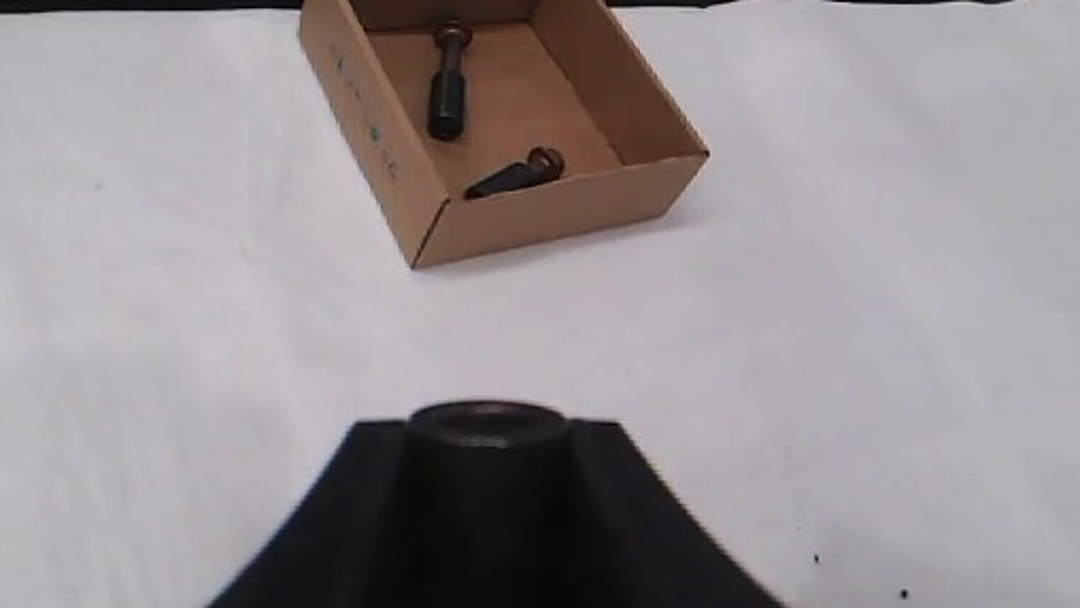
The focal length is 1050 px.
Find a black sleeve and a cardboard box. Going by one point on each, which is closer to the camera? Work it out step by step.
Black sleeve: at (487, 602), depth ≈ 10.6 cm
Cardboard box: at (362, 98), depth ≈ 47.4 cm
Comparison: 10.6 < 47.4
Answer: black sleeve
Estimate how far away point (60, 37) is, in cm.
47.6
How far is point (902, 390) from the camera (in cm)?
51.3
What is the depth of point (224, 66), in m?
0.498
